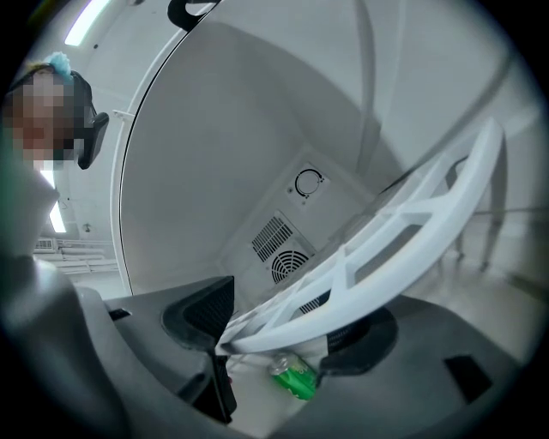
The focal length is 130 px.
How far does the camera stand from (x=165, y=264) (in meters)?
0.178

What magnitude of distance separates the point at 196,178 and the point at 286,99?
0.123 m

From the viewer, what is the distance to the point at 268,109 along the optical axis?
108mm

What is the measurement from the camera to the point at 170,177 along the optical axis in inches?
4.11

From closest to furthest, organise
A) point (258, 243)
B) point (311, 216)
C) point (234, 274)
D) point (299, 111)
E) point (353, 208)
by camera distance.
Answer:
1. point (299, 111)
2. point (353, 208)
3. point (311, 216)
4. point (258, 243)
5. point (234, 274)

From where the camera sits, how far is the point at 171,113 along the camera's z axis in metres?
0.068

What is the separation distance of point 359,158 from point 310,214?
111 millimetres

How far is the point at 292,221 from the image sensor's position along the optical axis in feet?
0.695

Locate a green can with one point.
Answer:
(293, 378)

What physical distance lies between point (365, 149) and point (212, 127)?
130 millimetres

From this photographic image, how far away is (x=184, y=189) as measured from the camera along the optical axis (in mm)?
124

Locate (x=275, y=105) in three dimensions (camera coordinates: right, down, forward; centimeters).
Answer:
(0.1, -11.3, 10.7)

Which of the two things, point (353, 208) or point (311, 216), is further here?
point (311, 216)

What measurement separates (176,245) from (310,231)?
0.695ft

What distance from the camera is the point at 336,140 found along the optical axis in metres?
0.107

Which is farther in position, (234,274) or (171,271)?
(234,274)

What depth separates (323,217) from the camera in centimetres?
18.7

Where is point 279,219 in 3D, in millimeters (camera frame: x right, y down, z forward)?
(7, 5, 225)
